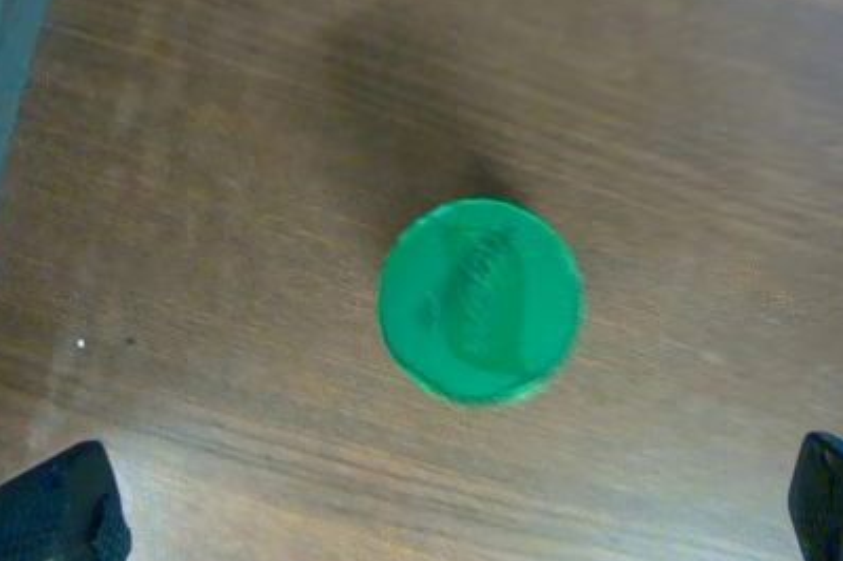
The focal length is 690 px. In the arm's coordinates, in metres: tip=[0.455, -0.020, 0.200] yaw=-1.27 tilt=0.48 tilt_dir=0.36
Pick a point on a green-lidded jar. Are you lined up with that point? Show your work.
Green-lidded jar: at (479, 292)
Going straight down, the gripper lands at: (470, 347)
Error right in the picture ≈ 0.002 m
Error up in the picture ≈ 0.018 m
Picture right, in the arm's axes = (cos(yaw), sin(yaw)) = (cos(-1.27), sin(-1.27)) = (0.296, -0.955)
Picture up, in the arm's axes = (-sin(yaw), cos(yaw)) = (0.955, 0.296)
Move = error right · picture right + error up · picture up = 0.002 · (0.296, -0.955) + 0.018 · (0.955, 0.296) = (0.018, 0.003) m
Target = tip + move = (0.455, -0.020) + (0.018, 0.003) = (0.473, -0.017) m
Length of the move = √(0.018² + 0.003²) = 0.018 m
Lined up (within 0.02 m)? 0.018 < 0.02, so yes
